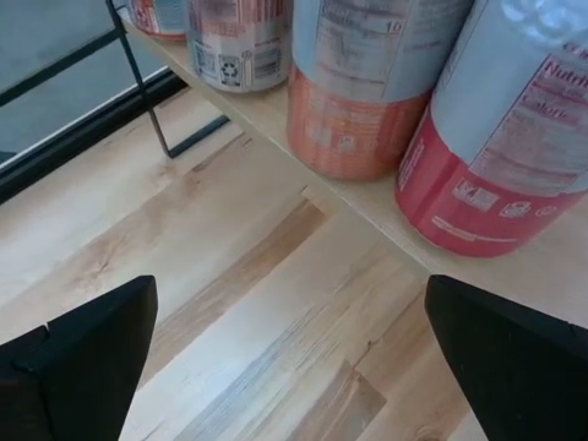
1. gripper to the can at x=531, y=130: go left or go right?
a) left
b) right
b) right
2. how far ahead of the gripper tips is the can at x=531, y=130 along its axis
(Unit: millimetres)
23 millimetres.
